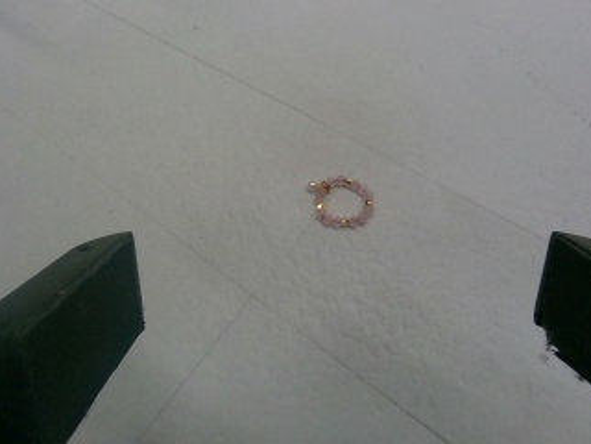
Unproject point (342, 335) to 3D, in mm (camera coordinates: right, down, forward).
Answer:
(19, 46, 164)

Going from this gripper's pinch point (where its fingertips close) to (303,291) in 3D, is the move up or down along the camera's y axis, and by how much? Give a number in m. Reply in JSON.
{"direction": "down", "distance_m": 0.023}

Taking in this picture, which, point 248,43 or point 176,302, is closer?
point 176,302

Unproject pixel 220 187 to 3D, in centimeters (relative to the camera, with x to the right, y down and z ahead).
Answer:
(-3.7, -1.7, 20.1)

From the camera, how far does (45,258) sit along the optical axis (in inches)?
7.63

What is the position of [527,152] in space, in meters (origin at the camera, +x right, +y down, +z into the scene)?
(0.112, -0.034, 0.192)

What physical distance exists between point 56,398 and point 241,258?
0.400ft

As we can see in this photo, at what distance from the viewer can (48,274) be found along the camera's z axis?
7.3 cm

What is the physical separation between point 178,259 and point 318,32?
0.159 metres

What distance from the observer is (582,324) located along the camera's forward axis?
7.9 centimetres

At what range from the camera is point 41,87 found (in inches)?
9.70

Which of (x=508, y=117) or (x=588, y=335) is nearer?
(x=588, y=335)

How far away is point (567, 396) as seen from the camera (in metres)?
0.146

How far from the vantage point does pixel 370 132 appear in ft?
0.676

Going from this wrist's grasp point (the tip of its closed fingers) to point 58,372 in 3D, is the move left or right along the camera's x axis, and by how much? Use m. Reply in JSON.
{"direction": "left", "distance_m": 0.048}

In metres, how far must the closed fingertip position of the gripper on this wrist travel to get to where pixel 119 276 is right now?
0.055

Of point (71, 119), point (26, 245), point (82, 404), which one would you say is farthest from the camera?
point (71, 119)

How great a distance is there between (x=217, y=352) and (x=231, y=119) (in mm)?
122

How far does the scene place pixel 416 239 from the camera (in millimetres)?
178

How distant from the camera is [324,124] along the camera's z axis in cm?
21.1

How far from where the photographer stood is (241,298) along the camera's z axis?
175 millimetres

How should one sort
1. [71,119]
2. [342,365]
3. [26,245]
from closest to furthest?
[342,365] < [26,245] < [71,119]

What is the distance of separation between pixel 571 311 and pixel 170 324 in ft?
0.480

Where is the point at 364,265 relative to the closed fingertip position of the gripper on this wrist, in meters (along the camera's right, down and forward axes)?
(0.020, 0.013, 0.063)

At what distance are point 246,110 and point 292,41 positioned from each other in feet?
0.187

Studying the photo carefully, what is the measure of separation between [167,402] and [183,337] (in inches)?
1.00

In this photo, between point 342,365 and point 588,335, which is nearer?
point 588,335
